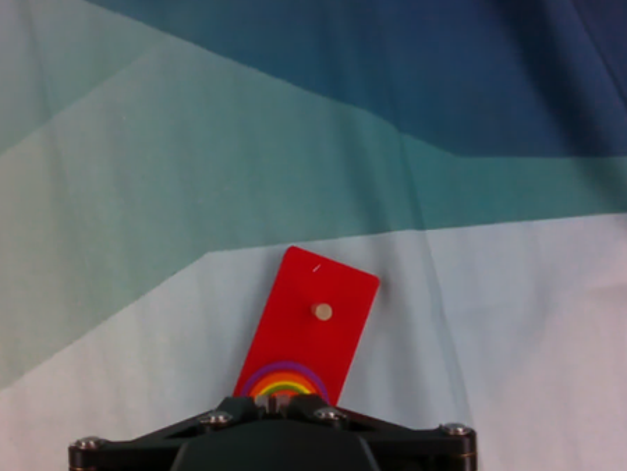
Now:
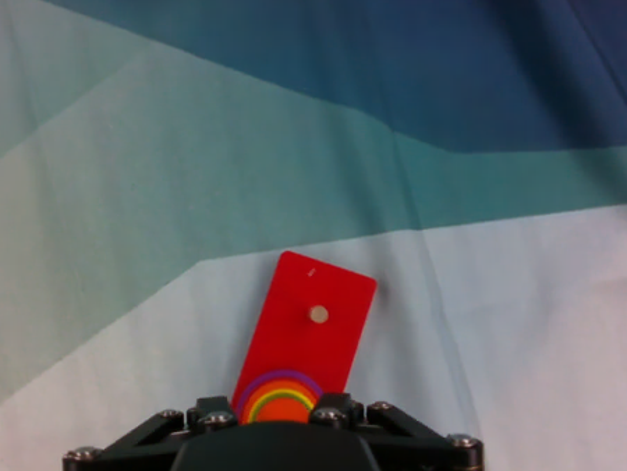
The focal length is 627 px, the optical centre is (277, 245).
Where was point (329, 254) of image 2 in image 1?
[334, 250]
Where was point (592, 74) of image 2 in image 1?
[598, 83]
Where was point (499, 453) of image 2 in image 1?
[491, 449]
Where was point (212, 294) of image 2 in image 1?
[218, 286]
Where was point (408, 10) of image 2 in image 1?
[421, 13]
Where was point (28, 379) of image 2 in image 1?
[37, 362]
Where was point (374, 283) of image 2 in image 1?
[376, 281]
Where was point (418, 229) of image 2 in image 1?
[422, 229]
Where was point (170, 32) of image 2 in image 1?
[186, 27]
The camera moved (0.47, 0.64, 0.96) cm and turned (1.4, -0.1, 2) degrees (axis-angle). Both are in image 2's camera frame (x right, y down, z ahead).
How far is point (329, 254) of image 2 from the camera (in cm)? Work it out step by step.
Same point in image 1: (334, 250)
Lens distortion: small
With the camera's turn undone = (334, 250) rotated by (-1.4, 0.1, -2) degrees = (336, 263)
Disparity in y = 263 - 254 = 9 px, too small to triangulate
Estimated depth ≈ 37.8 cm
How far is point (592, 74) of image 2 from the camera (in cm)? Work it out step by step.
Same point in image 1: (598, 83)
Lens distortion: small
With the camera's turn undone = (598, 83) rotated by (-1.4, 0.1, -2) degrees = (592, 88)
Disparity in y = 88 - 74 = 14 px
Pixels from centre = 88 - 245 = -157 px
Depth = (focal length * move down - pixels from centre * move ahead) / disparity = (627 * 0.64 - (-157) * 0.96) / 14 = (401.28 - (-150.72)) / 14 = 552 / 14 = 39.4 cm
